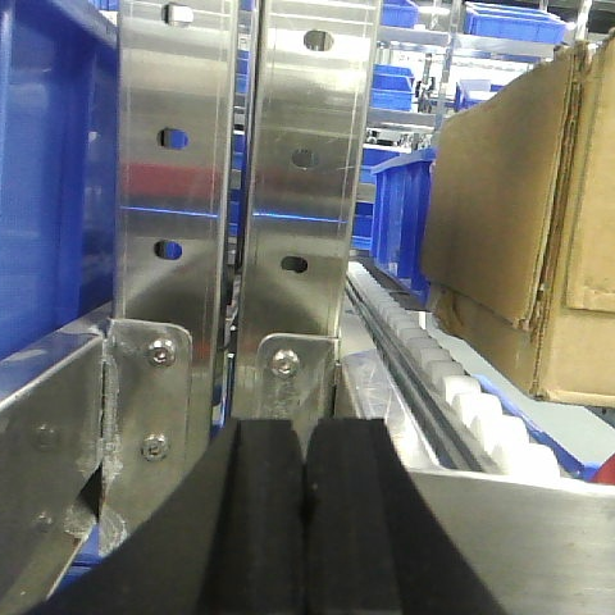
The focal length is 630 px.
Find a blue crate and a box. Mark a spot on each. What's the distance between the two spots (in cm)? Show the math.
Blue crate: pixel (402, 178), depth ~ 80.1 cm
Box: pixel (570, 250), depth ~ 33.1 cm
Gap across the image ~ 11.4 cm
Depth gap = 80.1 - 33.1 = 47.0 cm
Total distance = sqrt(gap across the image**2 + depth gap**2) = sqrt(11.4**2 + 47.0**2) = 48.4 cm
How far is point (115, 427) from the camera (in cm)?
30.3
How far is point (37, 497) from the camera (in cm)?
24.4
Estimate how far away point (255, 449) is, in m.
0.096
